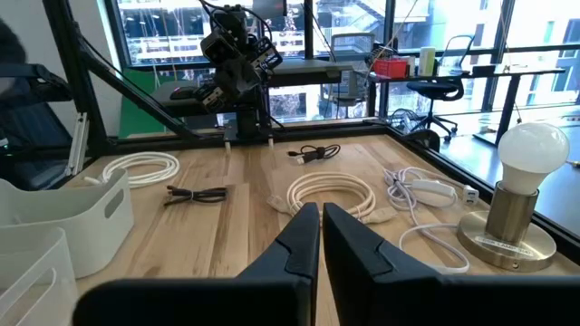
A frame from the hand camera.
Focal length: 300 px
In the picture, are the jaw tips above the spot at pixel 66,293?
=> Yes
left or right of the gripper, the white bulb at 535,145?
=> Right
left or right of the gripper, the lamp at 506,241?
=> Right
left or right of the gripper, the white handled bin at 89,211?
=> Left
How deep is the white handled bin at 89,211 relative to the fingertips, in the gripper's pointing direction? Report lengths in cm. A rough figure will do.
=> Around 18 cm
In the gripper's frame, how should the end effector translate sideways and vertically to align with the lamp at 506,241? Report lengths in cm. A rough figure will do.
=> Right: 23 cm / down: 15 cm
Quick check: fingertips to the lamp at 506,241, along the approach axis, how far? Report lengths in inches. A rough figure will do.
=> Around 7 in
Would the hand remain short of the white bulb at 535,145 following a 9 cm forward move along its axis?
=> Yes
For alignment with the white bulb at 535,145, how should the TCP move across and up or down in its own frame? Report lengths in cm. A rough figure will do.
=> Right: 23 cm / down: 3 cm
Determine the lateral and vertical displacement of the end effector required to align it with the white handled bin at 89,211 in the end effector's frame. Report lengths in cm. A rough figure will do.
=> Left: 23 cm / down: 10 cm
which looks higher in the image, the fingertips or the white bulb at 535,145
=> The white bulb at 535,145
